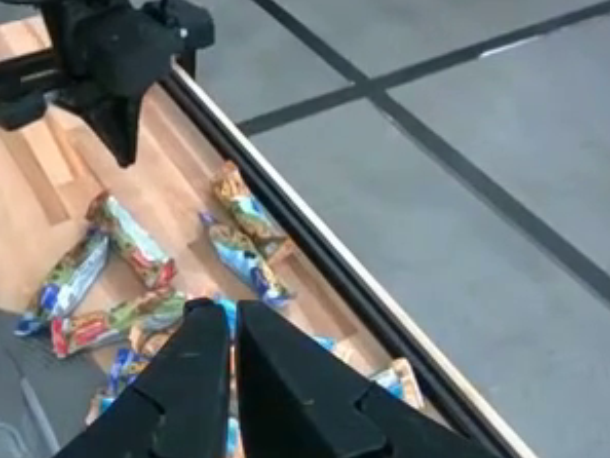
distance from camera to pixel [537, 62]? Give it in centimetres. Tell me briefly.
Around 260 centimeters.
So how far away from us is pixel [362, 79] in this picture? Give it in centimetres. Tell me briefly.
238 centimeters, roughly.
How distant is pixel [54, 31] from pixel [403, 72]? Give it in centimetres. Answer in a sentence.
That's roughly 209 centimeters.
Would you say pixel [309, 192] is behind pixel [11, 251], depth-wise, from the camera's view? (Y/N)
Y.
